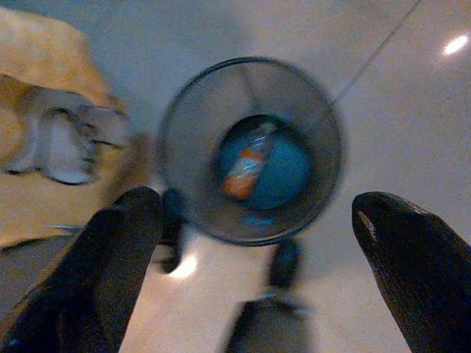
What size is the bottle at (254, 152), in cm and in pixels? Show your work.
Actual size ~ 16.9 cm
Edges: (233, 195), (270, 121)
Apparent size = sqrt((270 - 233)**2 + (195 - 121)**2) = 83 px
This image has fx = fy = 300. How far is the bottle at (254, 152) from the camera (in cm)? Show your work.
Depth = focal length * actual size / apparent size = 300 * 16.9 / 83 = 61.1 cm
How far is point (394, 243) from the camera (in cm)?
7.7
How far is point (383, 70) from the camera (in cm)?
60.8
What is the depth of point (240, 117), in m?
0.597
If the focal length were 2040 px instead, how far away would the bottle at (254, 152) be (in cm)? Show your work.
Depth = focal length * actual size / apparent size = 2040 * 16.9 / 83 = 415.4 cm
